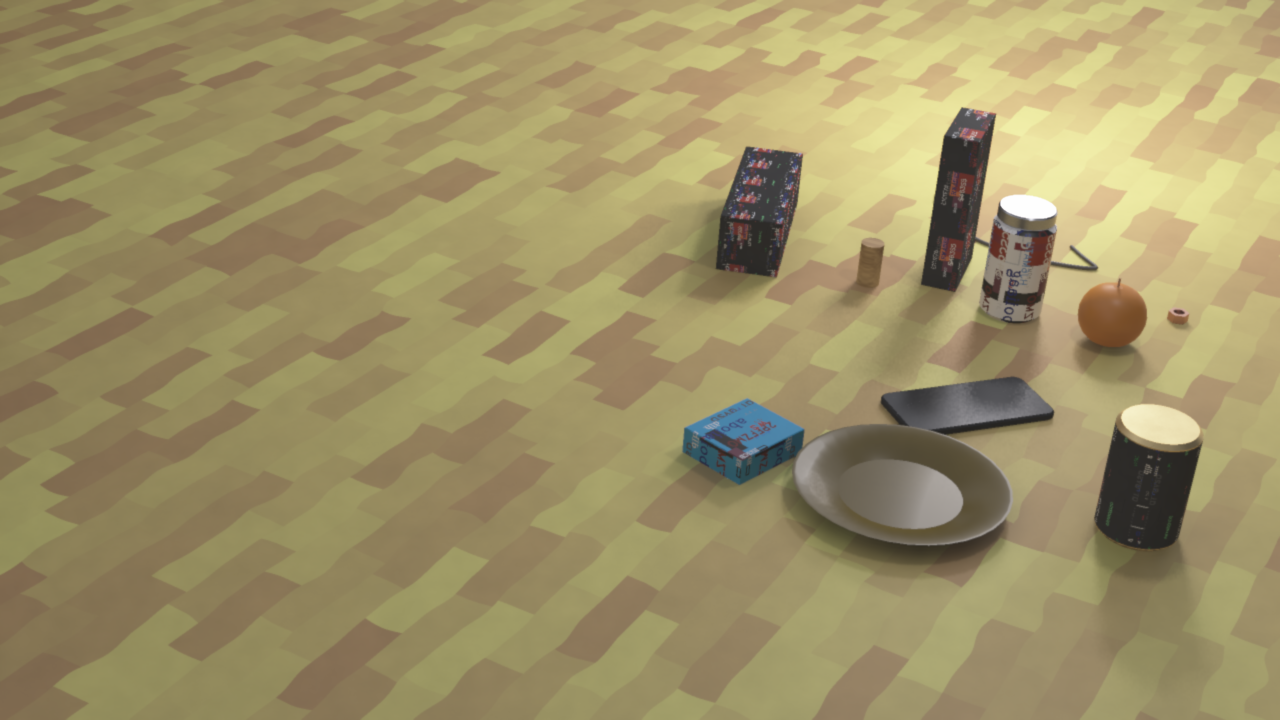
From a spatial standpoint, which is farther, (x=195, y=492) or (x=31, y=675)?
(x=195, y=492)

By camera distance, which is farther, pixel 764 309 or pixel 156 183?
pixel 156 183

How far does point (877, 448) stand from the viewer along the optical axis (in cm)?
166.7

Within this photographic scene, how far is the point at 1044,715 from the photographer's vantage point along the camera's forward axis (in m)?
1.360

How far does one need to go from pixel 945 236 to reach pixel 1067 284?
16.7 cm

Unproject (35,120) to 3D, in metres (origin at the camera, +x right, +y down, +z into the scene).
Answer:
(-0.760, -0.301, 2.250)

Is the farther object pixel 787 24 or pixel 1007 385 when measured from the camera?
pixel 787 24

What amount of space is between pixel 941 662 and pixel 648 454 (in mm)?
366

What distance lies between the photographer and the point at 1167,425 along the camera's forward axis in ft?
5.037

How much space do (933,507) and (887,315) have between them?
0.375 metres

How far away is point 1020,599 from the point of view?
4.883ft

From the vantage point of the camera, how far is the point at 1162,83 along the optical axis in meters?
2.628

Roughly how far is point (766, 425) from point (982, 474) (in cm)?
20.1

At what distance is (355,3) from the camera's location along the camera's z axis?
2.722 metres

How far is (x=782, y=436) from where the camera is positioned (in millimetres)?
1640

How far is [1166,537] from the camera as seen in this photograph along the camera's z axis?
61.17 inches

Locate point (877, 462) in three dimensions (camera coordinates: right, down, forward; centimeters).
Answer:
(22.0, 9.5, 165.5)
